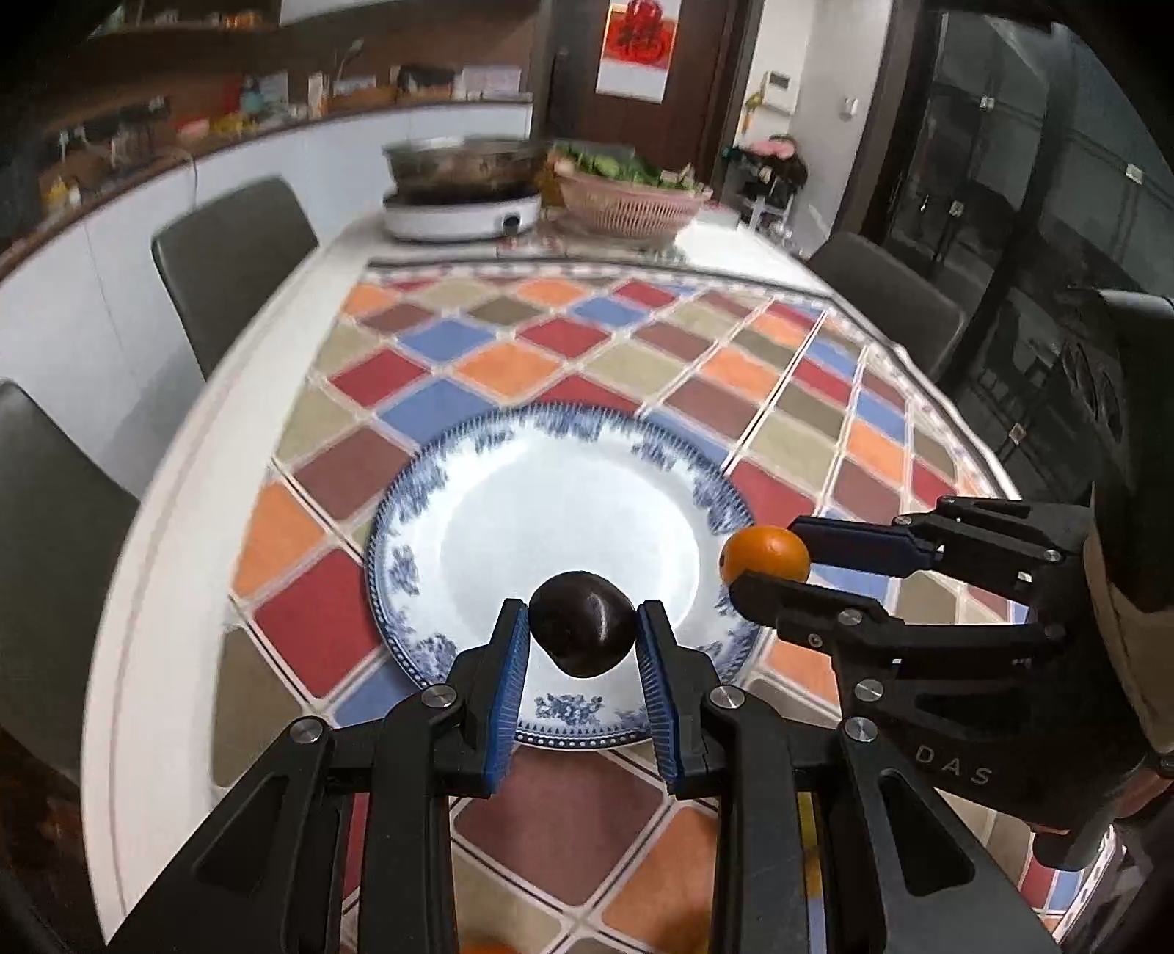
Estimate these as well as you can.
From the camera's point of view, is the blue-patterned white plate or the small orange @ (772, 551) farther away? blue-patterned white plate
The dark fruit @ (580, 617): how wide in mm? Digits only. 24
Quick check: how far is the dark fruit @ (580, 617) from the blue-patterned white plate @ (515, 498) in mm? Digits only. 162
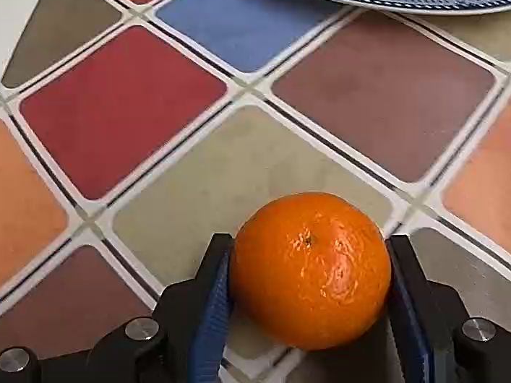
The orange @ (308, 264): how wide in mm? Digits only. 37
